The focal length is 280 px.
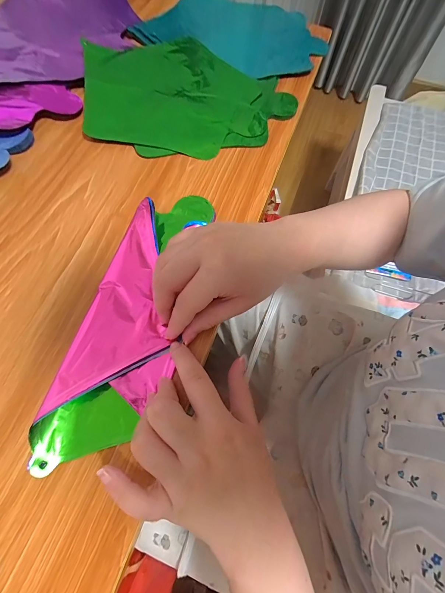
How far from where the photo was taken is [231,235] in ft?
0.710

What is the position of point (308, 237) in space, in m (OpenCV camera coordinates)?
(0.077, -0.053, 0.251)

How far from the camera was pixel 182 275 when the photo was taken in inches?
8.47

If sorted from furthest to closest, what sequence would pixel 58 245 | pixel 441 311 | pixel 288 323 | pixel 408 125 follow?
1. pixel 408 125
2. pixel 288 323
3. pixel 58 245
4. pixel 441 311

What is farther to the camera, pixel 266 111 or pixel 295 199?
pixel 295 199

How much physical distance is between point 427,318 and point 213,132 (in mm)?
319

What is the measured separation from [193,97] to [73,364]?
0.370 m

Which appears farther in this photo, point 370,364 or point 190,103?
point 190,103

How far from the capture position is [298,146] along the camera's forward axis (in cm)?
154.2

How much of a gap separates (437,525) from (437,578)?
1.14 inches

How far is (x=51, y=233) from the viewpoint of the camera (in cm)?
29.1

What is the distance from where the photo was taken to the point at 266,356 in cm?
49.2

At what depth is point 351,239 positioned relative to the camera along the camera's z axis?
0.281 m

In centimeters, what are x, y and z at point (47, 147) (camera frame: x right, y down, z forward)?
(-21.7, -18.5, 34.6)

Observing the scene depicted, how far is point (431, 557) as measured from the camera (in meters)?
0.188

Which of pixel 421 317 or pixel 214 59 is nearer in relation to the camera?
pixel 421 317

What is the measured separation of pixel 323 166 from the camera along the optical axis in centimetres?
165.0

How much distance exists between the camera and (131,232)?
28.3 cm

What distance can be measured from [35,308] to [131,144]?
0.224m

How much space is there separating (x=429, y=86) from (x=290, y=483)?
2234mm

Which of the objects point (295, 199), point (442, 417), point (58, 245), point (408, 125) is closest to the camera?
point (442, 417)

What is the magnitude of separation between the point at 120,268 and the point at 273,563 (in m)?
0.264

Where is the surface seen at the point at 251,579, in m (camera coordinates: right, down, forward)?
(0.020, 0.191, 0.189)
